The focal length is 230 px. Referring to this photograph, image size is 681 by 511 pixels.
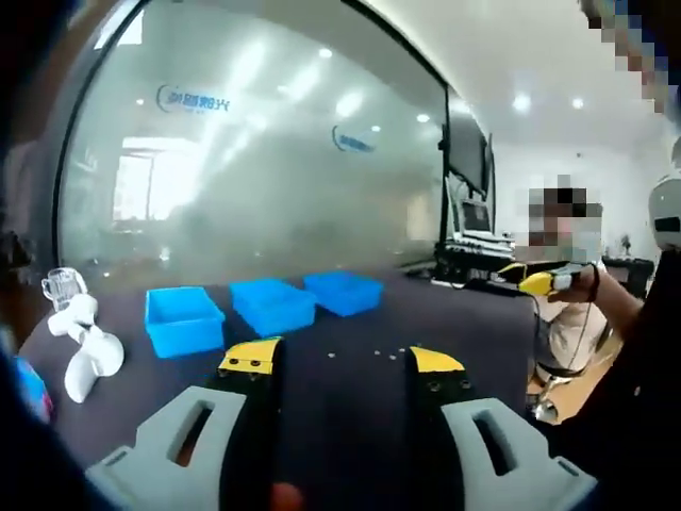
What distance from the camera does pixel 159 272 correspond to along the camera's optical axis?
17.62 inches

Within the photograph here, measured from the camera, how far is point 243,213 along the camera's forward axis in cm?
60.9

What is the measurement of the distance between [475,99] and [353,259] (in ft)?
7.45

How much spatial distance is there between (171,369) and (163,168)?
0.50 metres

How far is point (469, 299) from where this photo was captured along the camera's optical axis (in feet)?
1.82

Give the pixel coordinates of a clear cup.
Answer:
[62,285]

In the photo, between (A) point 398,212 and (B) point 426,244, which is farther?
(B) point 426,244

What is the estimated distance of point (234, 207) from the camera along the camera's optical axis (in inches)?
23.14

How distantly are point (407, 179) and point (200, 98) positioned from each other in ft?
3.46

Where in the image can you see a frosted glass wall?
(265, 160)

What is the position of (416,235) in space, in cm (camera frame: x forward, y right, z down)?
(131.6, 42.0, -5.7)

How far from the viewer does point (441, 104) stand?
1.48 meters

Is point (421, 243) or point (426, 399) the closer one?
point (426, 399)

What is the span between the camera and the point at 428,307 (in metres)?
0.50

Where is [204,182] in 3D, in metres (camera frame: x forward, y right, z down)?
(0.515, -0.390, -0.172)

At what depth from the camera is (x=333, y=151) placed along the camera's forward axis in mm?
811

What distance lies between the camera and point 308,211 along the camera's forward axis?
2.529 feet

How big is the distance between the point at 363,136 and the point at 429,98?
35.96 inches
